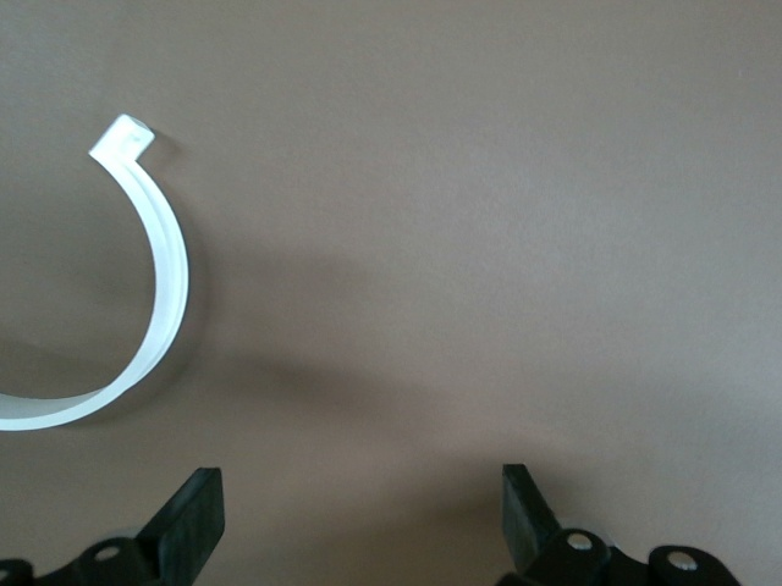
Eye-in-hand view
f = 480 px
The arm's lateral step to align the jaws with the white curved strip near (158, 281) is 11 centimetres left.
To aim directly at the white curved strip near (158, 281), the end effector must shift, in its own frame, up.
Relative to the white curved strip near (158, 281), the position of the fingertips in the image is lower.
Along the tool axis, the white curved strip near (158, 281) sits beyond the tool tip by 8 centimetres.
